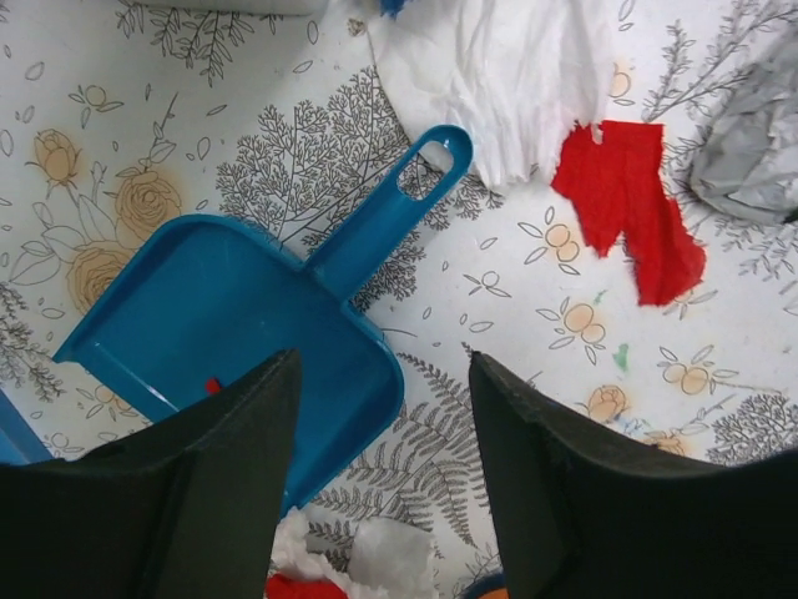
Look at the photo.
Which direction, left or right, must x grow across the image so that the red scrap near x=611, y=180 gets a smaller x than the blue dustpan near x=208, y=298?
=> Left.
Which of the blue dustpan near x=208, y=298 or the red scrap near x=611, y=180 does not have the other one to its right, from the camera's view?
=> The red scrap.
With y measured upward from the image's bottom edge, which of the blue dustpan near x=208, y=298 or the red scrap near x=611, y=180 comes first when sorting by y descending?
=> The red scrap.
